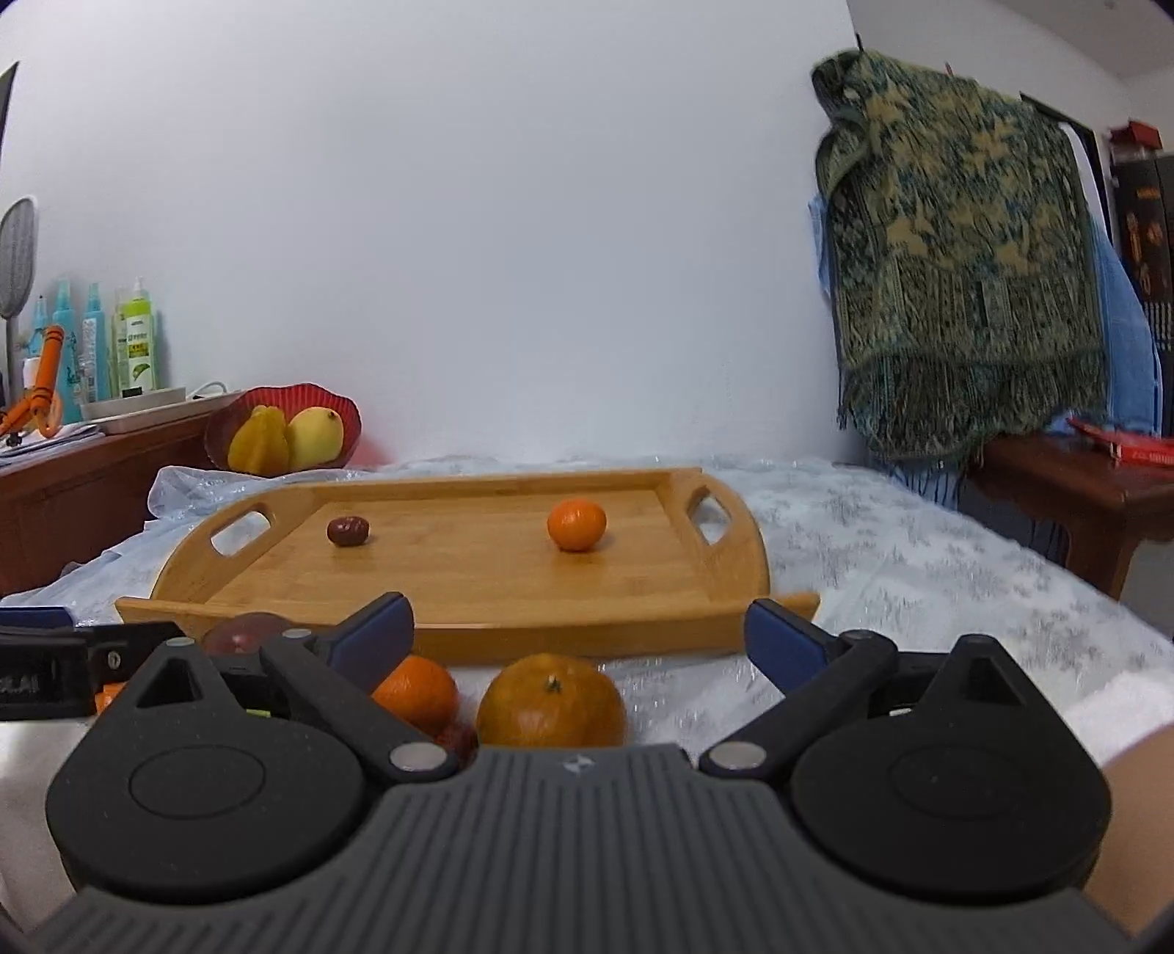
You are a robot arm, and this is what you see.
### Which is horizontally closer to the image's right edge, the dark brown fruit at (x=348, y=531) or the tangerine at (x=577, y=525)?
the tangerine

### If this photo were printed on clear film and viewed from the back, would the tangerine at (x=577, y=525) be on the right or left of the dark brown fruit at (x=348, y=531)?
left

